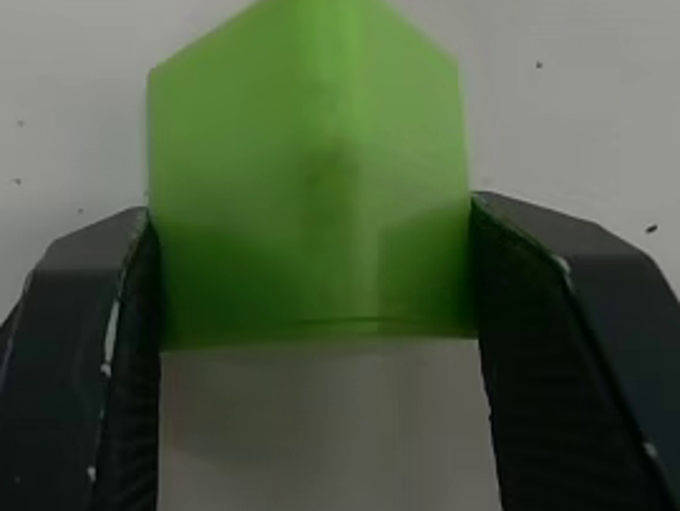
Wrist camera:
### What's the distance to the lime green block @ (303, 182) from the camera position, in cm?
~8.4 centimeters

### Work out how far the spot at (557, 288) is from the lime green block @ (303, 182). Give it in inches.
~0.9 inches

